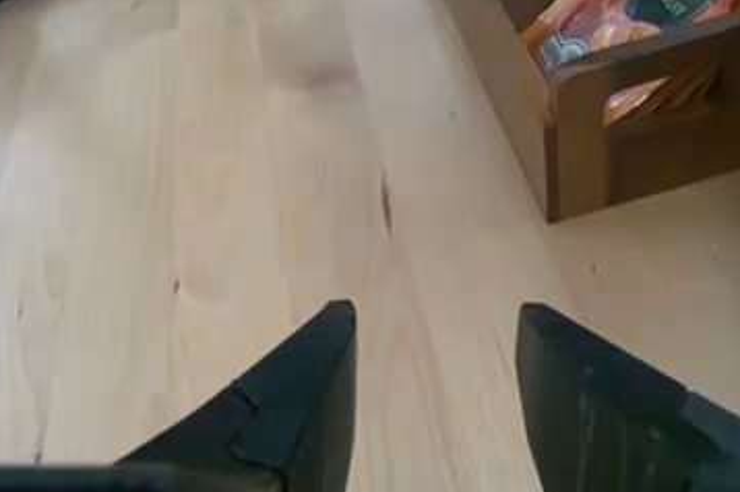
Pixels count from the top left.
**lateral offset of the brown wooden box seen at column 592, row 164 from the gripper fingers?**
Right by 0.060 metres.

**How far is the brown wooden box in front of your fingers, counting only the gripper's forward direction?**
About 0.122 metres.

